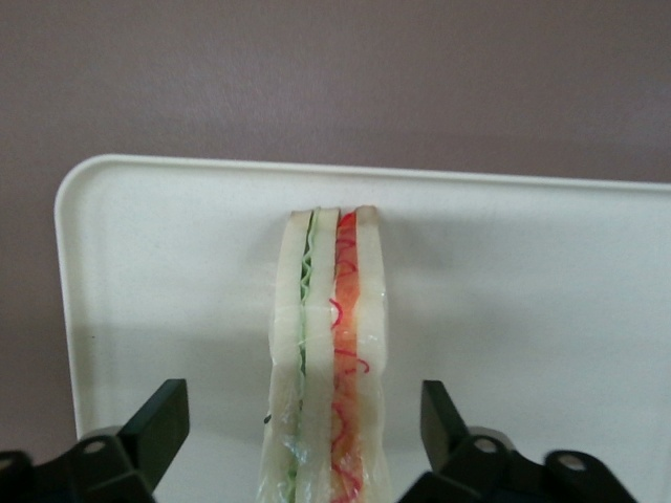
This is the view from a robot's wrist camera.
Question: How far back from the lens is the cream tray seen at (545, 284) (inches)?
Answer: about 9.0 in

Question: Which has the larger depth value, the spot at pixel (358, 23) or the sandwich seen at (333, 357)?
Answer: the spot at pixel (358, 23)

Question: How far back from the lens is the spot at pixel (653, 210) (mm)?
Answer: about 220 mm

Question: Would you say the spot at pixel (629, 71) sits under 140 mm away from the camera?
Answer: no

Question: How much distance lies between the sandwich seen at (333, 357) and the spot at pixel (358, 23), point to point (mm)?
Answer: about 162 mm

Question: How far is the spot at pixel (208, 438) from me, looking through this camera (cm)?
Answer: about 25.0 cm

